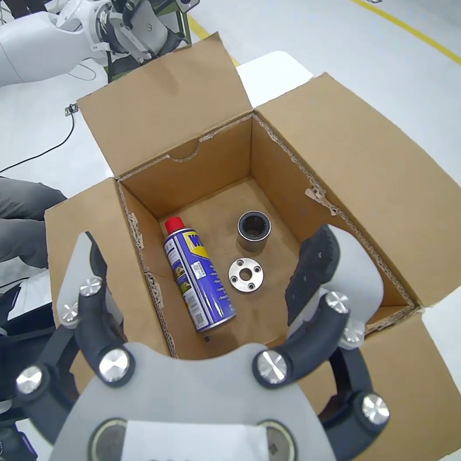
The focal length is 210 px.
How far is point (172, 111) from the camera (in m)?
0.31
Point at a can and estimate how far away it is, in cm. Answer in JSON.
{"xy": [207, 300], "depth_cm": 30.3}
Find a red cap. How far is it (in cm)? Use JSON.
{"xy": [173, 223], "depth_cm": 37.6}
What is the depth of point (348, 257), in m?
0.07
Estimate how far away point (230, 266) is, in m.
0.38
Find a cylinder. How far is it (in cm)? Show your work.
Pixel: (253, 226)
Opposite edges: (238, 231), (270, 231)
Span in the image = 270 - 238 = 32 px
Real span ~ 4.8 cm
Depth = focal length * real span / span in the image = 210 * 4.8 / 32 = 31.5 cm
